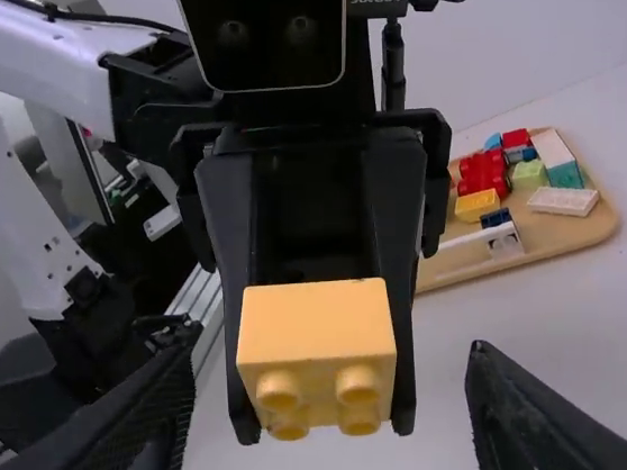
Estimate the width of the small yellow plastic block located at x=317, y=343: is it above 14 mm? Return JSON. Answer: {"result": true}
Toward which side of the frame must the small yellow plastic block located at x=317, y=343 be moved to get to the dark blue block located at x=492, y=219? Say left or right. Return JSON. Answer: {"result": "right"}
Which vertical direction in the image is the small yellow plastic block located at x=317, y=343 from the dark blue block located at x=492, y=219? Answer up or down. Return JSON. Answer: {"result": "down"}
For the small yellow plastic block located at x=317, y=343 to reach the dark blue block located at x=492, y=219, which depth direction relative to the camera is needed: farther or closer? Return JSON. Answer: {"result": "farther"}
